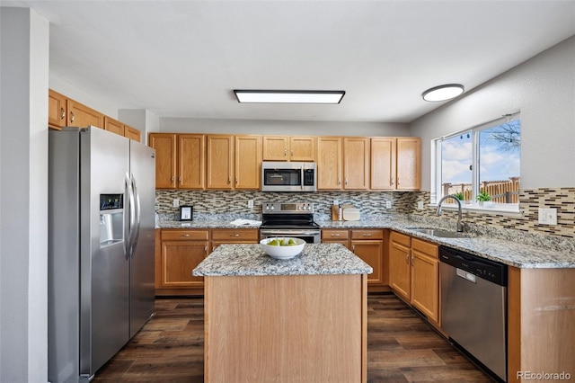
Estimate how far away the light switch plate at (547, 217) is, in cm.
196.7
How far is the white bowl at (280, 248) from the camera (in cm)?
162.7
